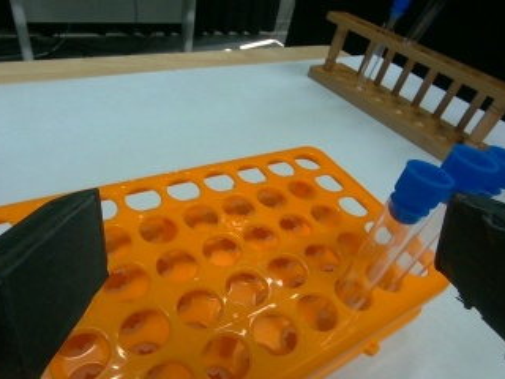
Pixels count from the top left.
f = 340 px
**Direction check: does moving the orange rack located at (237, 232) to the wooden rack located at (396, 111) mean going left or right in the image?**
right

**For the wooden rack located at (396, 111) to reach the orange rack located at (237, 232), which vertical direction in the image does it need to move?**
down

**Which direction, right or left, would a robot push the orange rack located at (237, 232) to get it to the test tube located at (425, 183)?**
right

